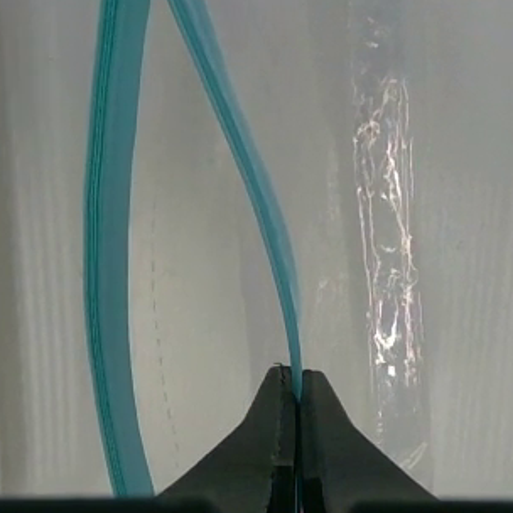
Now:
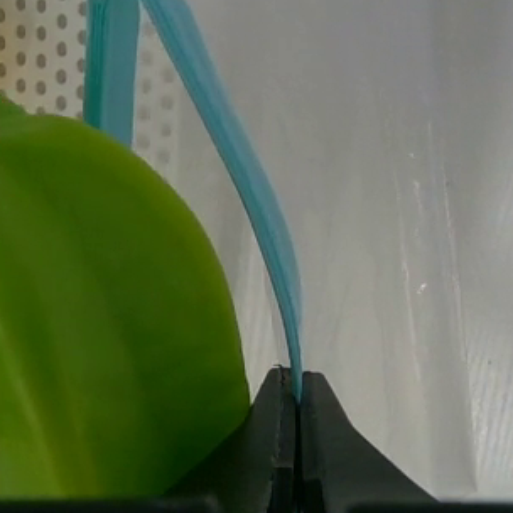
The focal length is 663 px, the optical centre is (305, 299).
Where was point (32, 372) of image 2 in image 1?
moved
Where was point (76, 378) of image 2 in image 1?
moved
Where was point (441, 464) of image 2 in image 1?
hidden
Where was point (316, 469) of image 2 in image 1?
on the gripper
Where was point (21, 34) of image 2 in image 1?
out of view
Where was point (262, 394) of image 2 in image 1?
on the gripper
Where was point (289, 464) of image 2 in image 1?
on the gripper
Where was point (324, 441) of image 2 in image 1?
on the gripper
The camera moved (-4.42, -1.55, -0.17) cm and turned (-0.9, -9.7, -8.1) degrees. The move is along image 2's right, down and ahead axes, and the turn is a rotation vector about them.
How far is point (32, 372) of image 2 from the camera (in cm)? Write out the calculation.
Match in image 1: it moved, so can't triangulate
Depth: about 8.9 cm
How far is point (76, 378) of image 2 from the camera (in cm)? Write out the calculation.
Match in image 1: it moved, so can't triangulate
Depth: about 9.6 cm
